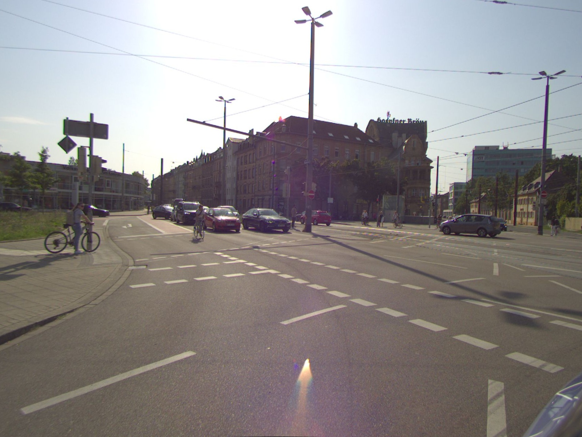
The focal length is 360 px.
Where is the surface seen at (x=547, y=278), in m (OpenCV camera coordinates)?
(6.27, 1.41, 9.09)

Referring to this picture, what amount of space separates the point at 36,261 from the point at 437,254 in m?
12.8

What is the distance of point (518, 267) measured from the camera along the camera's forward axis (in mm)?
10870

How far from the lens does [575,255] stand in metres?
15.0

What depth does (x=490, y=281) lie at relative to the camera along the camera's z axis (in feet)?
27.2

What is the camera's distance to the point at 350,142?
75.1 metres

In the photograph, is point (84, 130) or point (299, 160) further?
point (299, 160)

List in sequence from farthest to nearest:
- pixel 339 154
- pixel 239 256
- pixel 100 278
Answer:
pixel 339 154 > pixel 239 256 > pixel 100 278

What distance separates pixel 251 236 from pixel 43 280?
12.1m

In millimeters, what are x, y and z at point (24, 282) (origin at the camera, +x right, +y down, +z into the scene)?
(-5305, 1218, 7010)

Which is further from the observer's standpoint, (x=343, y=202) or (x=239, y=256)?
(x=343, y=202)

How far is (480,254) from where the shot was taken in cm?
1425

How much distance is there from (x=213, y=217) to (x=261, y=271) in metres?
14.2

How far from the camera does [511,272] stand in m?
9.66

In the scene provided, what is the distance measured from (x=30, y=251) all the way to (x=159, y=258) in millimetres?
3910

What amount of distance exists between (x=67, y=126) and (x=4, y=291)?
290 inches

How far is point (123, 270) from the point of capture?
8866 mm

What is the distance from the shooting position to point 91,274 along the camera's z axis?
26.6 ft

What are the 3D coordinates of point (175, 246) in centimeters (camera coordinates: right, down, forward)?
(-467, 108, 1444)

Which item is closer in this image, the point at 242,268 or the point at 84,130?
the point at 242,268

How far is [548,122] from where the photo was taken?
3324 cm

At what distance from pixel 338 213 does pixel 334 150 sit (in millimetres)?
12389

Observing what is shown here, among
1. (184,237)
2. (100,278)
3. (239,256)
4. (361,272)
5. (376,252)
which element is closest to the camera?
(100,278)
